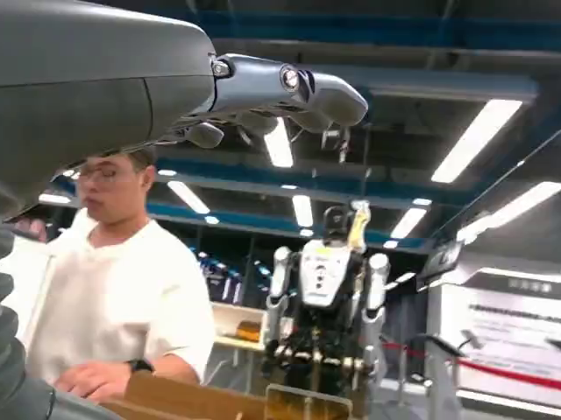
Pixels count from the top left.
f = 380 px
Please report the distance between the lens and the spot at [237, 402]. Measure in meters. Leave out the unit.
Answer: 0.27
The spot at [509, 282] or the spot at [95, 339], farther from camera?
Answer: spot at [509, 282]
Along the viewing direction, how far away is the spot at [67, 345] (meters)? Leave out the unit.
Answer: 0.79
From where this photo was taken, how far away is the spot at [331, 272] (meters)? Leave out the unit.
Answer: 1.98
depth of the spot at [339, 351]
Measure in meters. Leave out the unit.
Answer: 1.98
